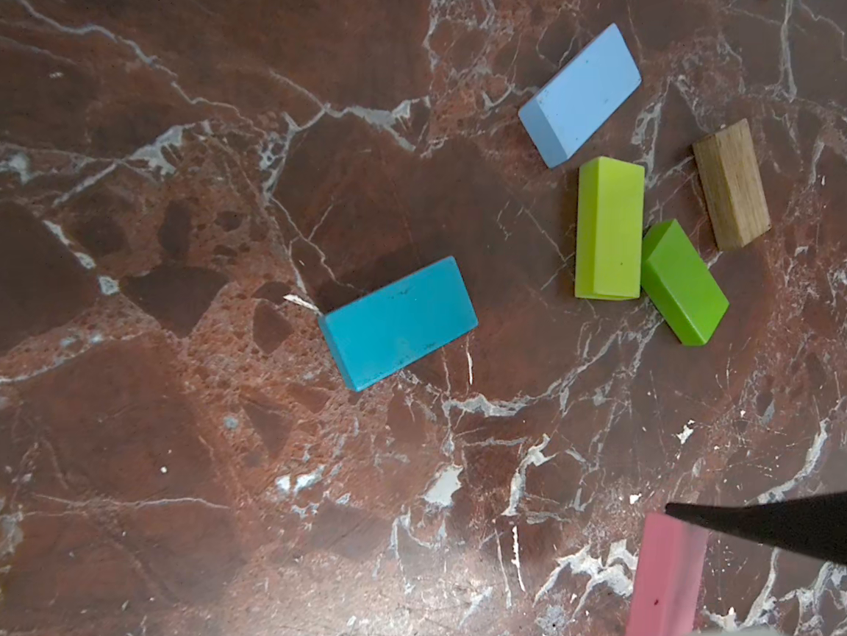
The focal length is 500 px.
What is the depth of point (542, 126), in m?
0.23
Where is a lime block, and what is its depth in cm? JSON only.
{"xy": [609, 229], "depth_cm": 23.9}
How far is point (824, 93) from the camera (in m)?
0.33
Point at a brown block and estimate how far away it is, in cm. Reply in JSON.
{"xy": [731, 182], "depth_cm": 27.4}
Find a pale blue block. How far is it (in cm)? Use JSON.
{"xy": [578, 94], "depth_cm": 22.6}
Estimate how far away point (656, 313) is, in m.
0.28
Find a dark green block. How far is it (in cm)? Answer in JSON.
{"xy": [684, 283], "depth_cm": 26.3}
